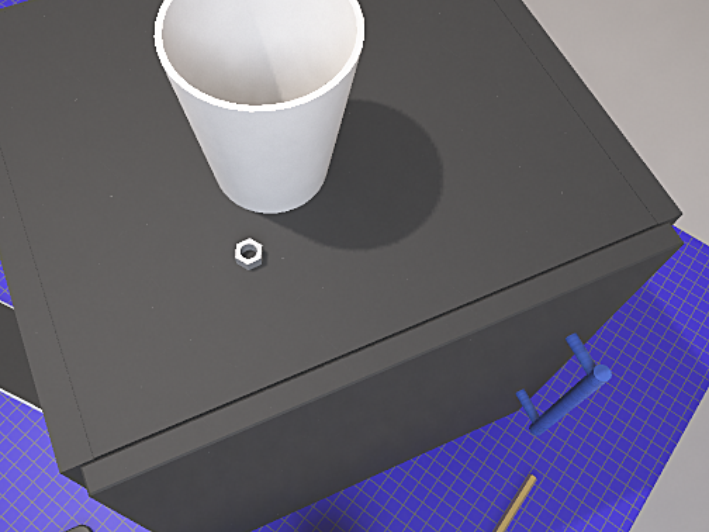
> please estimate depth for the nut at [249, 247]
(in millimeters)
Approx. 365 mm
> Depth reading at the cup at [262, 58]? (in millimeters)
Approx. 364 mm
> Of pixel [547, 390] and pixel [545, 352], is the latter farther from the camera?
No
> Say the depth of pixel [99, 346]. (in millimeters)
Approx. 340 mm
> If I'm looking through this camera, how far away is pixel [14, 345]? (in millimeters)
Approx. 675 mm
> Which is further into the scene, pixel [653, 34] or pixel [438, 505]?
Pixel [653, 34]
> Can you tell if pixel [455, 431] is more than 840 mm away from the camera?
No
